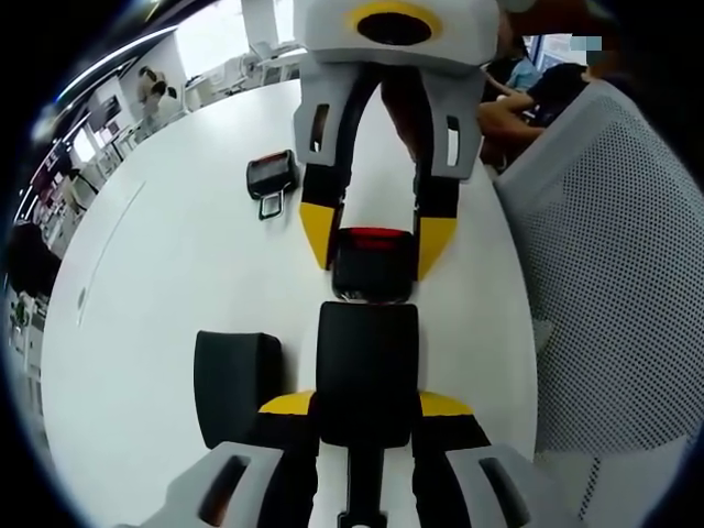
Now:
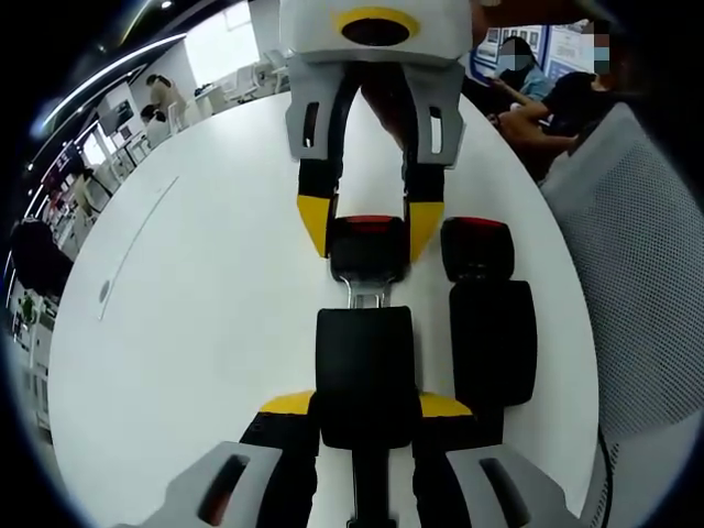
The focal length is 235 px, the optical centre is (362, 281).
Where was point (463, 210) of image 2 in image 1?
[383, 212]
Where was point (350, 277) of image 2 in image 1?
moved
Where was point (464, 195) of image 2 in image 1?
[390, 194]
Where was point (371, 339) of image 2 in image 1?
moved
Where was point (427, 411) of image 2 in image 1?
on the gripper
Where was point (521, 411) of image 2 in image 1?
hidden
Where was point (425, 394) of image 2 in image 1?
on the gripper
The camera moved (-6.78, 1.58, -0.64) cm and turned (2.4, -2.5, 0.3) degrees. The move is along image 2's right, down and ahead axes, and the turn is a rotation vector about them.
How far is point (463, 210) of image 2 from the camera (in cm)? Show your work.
Same point in image 1: (383, 212)
Lens distortion: too large to triangulate
Estimated depth: about 19.4 cm
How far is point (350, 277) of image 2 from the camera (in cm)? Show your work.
Same point in image 1: it moved, so can't triangulate
Estimated depth: about 15.7 cm
